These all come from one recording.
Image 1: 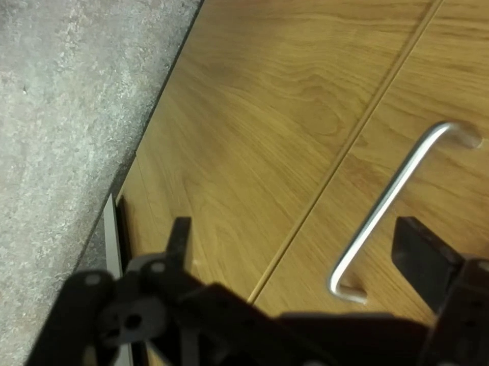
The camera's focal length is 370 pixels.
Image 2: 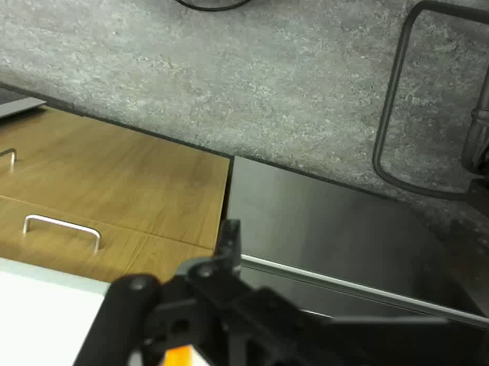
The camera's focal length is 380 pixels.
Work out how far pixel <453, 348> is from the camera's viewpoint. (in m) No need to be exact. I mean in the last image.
The camera's distance to pixel <453, 348> comes out to 0.08 meters.
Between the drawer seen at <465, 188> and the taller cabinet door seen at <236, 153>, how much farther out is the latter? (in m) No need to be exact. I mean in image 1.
How much farther the taller cabinet door seen at <236, 153> is than the drawer seen at <465, 188> from the camera: 0.22 meters.
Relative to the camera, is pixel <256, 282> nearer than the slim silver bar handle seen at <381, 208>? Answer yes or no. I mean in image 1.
No.
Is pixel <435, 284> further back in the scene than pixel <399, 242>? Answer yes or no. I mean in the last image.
No.
